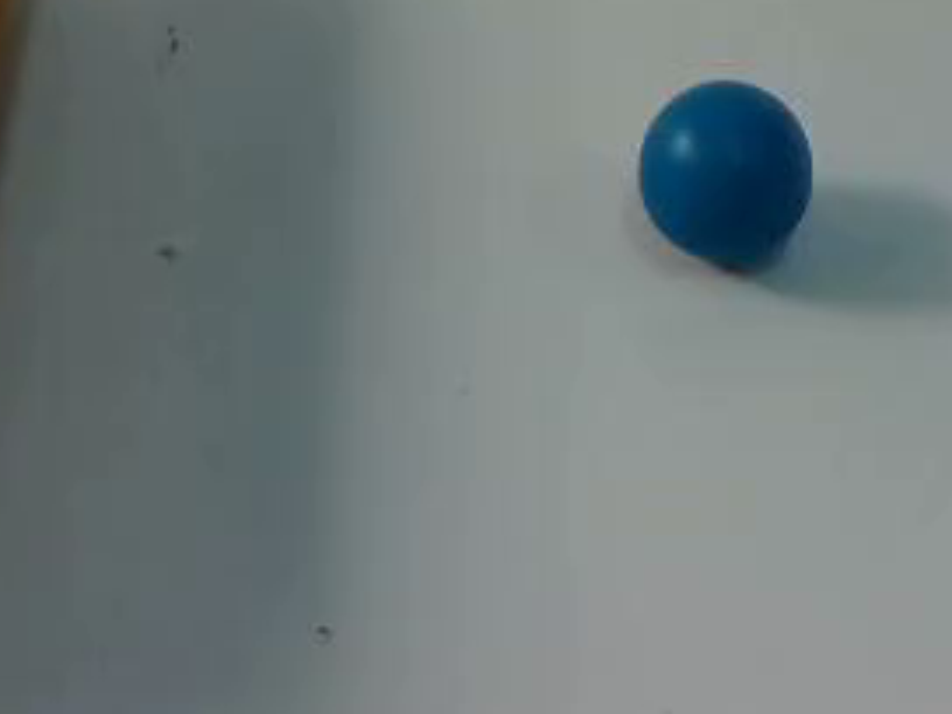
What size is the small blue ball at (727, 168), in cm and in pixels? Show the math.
Actual span ≈ 4.4 cm
Opposite edges: (684, 254), (766, 91)
Apparent span = √((766 - 684)² + (254 - 91)²) = 182 px
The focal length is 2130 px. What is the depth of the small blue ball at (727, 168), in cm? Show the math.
Distance from the camera = focal length · actual span / apparent span = 2130 · 4.4 / 182 = 51.5 cm
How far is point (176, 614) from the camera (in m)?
0.463
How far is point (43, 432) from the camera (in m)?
0.496
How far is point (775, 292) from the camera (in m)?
0.530
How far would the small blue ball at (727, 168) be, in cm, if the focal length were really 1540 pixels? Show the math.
Distance from the camera = focal length · actual span / apparent span = 1540 · 4.4 / 182 = 37.2 cm
